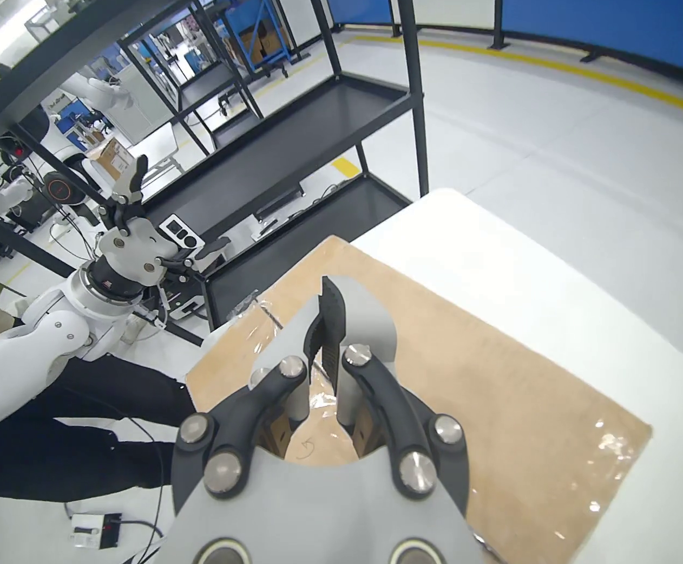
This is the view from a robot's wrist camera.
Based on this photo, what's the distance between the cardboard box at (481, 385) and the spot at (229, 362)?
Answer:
230 mm
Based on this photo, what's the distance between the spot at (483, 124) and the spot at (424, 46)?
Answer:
1494 mm
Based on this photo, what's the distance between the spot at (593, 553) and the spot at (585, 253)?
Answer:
1096 mm
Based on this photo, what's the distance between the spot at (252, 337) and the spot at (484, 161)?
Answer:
1566 mm
